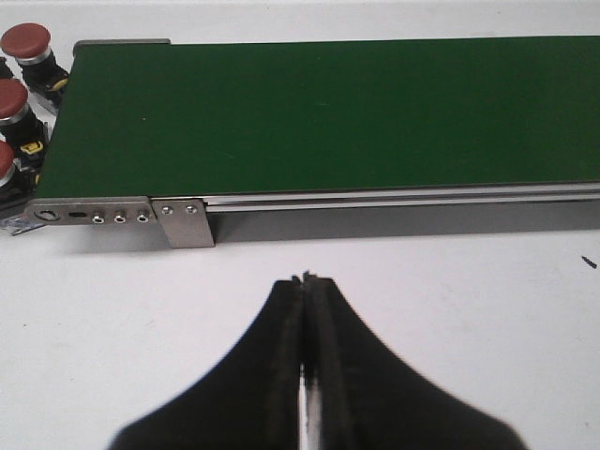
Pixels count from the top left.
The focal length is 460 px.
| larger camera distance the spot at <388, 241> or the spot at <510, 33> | the spot at <510, 33> |
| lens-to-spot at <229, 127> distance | 33.7 centimeters |
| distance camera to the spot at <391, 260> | 36.1 centimeters |
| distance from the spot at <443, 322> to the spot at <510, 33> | 34.6 centimeters |
